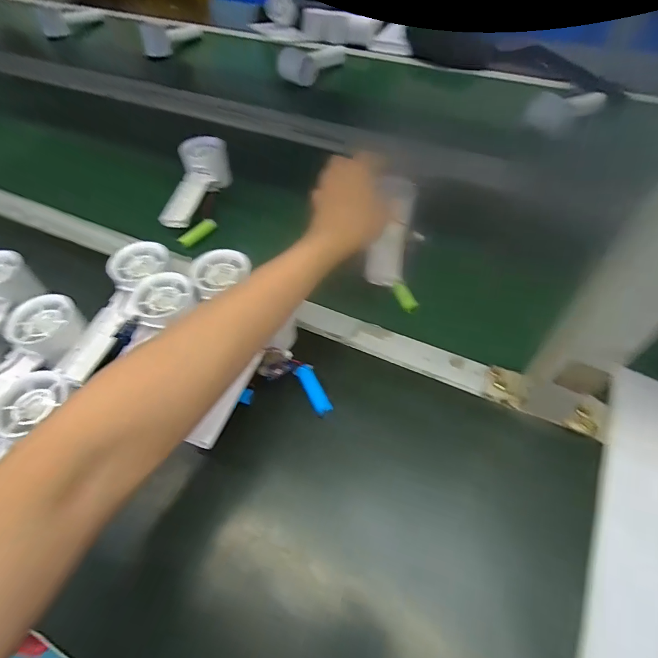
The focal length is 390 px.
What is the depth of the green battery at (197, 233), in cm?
51.0
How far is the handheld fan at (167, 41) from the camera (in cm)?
94.5
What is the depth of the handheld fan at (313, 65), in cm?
81.6
